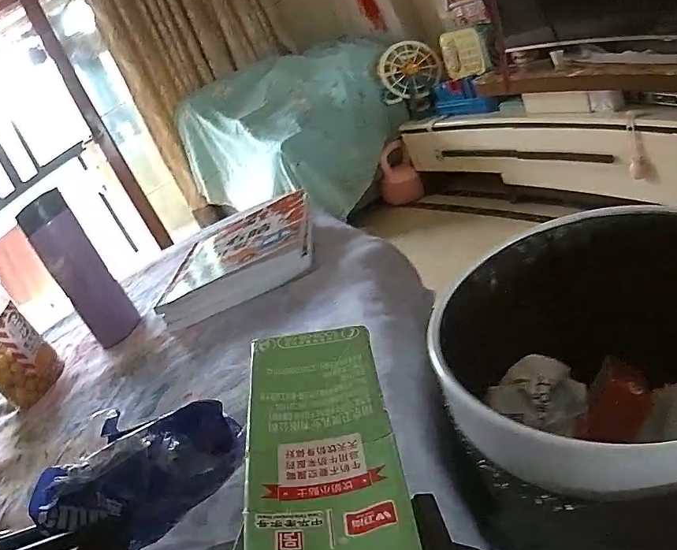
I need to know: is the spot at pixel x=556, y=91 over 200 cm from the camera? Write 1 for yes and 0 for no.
0
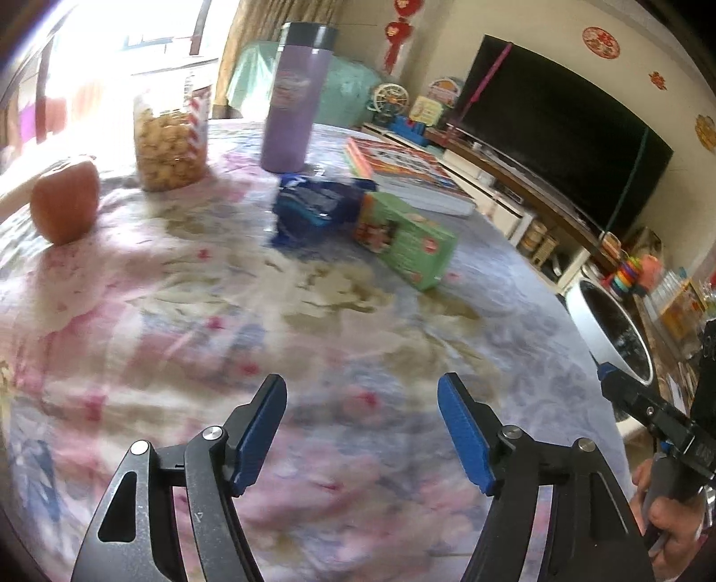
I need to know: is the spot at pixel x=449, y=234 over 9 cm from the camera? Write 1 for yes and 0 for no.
1
